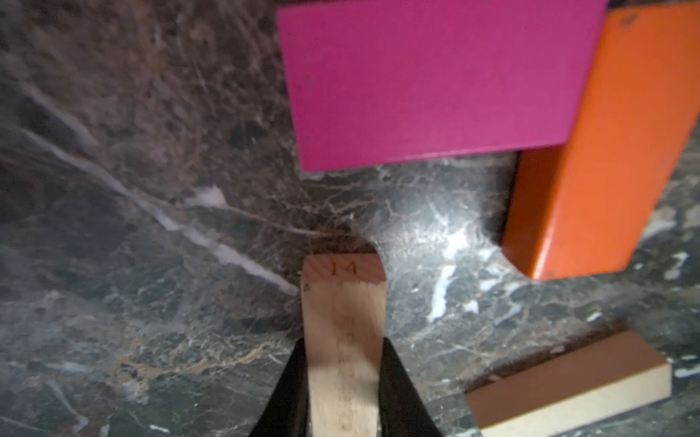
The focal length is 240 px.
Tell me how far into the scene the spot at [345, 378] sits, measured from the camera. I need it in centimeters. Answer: The camera is 8.2cm from the spot at [345, 378].
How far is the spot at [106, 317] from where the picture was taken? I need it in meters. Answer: I'd estimate 0.090m.
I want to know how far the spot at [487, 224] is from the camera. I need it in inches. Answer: The spot at [487, 224] sits about 3.2in away.
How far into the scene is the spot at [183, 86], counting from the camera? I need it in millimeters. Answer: It's 60mm away.
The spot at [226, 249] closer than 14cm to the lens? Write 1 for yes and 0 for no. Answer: 1
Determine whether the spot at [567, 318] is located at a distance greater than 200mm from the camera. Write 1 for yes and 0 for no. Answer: 0
